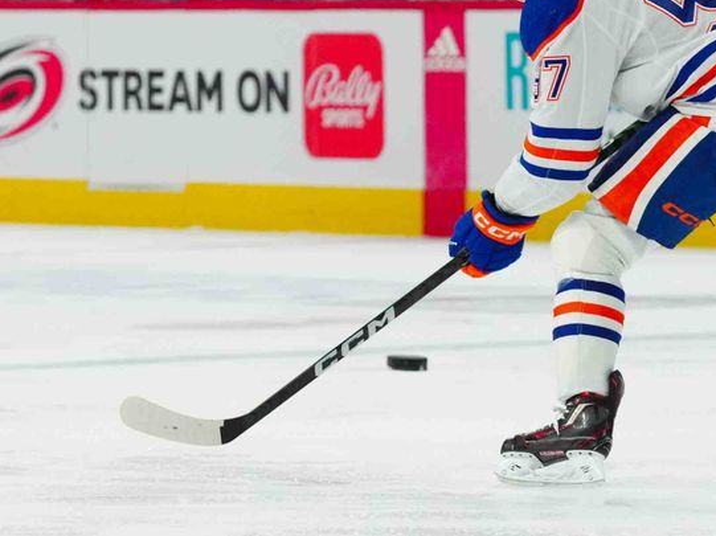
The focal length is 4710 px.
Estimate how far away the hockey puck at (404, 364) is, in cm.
1083.6
